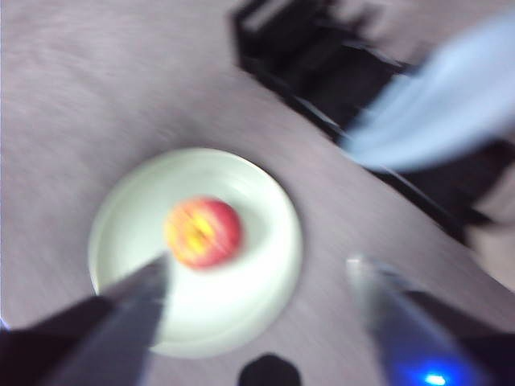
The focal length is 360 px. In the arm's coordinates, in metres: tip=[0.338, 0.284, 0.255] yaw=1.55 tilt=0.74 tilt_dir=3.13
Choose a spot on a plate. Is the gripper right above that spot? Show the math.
Plate: pixel (219, 307)
Spot straight below the gripper: (262, 305)
Gap right in the picture ≈ -0.042 m
Gap up in the picture ≈ -0.002 m
Picture right, in the arm's axes = (cos(yaw), sin(yaw)) = (cos(1.55), sin(1.55)) = (0.021, 1.000)
Picture up, in the arm's axes = (-sin(yaw), cos(yaw)) = (-1.000, 0.021)
Move = gap right · picture right + gap up · picture up = -0.042 · (0.021, 1.000) + (-0.002) · (-1.000, 0.021) = (0.001, -0.042) m
Goal = tip + move = (0.338, 0.284) + (0.001, -0.042) = (0.339, 0.242) m
Distance to move = √(0.001² + (-0.042)²) = 0.042 m
Lined up (within 0.02 m)? 0.042 ≥ 0.02, so no
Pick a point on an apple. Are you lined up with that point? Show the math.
Apple: pixel (203, 225)
Spot straight below the gripper: (262, 305)
Gap right in the picture ≈ -0.054 m
Gap up in the picture ≈ 0.066 m
Picture right, in the arm's axes = (cos(yaw), sin(yaw)) = (cos(1.55), sin(1.55)) = (0.021, 1.000)
Picture up, in the arm's axes = (-sin(yaw), cos(yaw)) = (-1.000, 0.021)
Move = gap right · picture right + gap up · picture up = -0.054 · (0.021, 1.000) + 0.066 · (-1.000, 0.021) = (-0.067, -0.053) m
Goal = tip + move = (0.338, 0.284) + (-0.067, -0.053) = (0.271, 0.231) m
Distance to move = √((-0.067)² + (-0.053)²) = 0.085 m
Lined up (within 0.02 m)? 0.085 ≥ 0.02, so no
